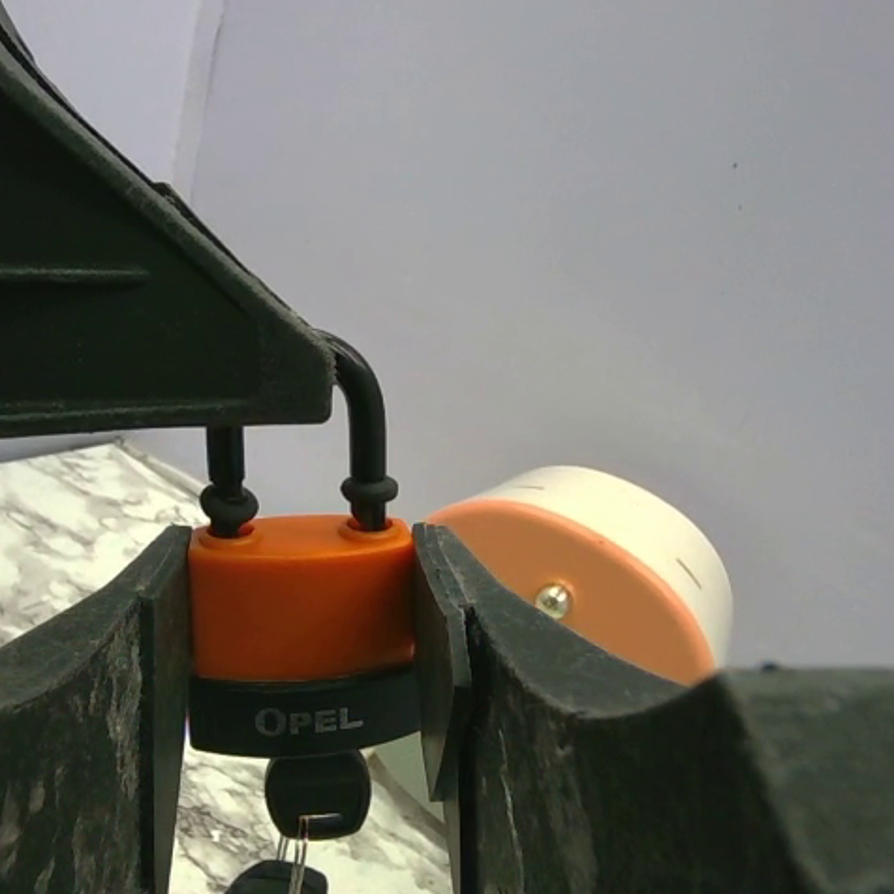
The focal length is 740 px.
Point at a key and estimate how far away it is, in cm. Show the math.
Pixel: (316, 797)
Edge pixels: (265, 803), (370, 793)
Apparent span = √((370 - 265)² + (803 - 793)²) = 105 px
Physical span ≈ 2.1 cm
Distance from the camera = focal length · physical span / apparent span = 740 · 2.1 / 105 = 14.8 cm
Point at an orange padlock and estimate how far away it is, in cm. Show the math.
Pixel: (301, 622)
Edge pixels: (190, 548), (411, 546)
Apparent span = √((411 - 190)² + (548 - 546)²) = 221 px
Physical span ≈ 4.0 cm
Distance from the camera = focal length · physical span / apparent span = 740 · 4.0 / 221 = 13.4 cm
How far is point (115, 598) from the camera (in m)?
0.103
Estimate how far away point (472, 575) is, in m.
0.112
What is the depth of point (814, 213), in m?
0.534
